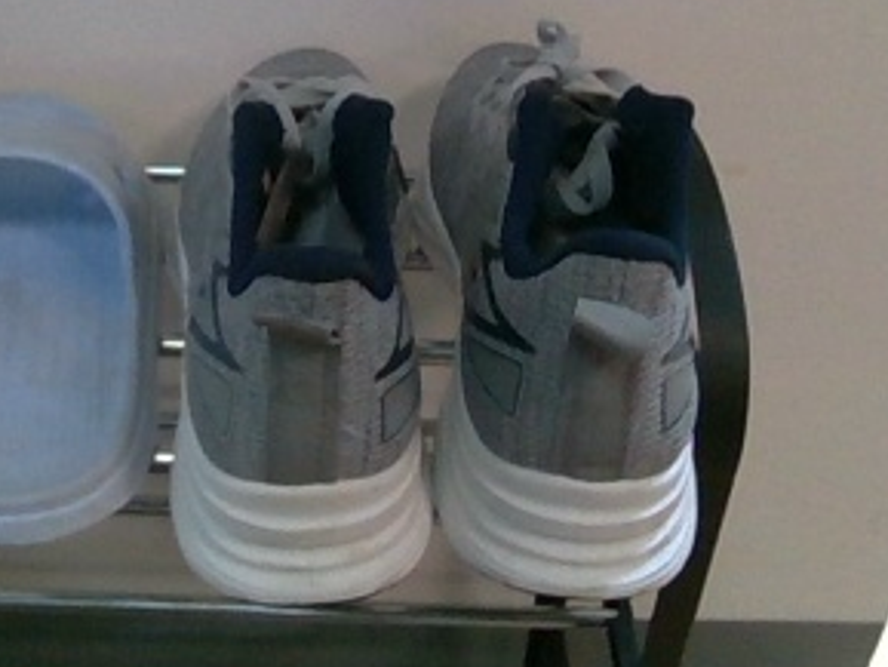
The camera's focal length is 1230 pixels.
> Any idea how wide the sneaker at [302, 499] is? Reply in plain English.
Probably around 7.1 cm.
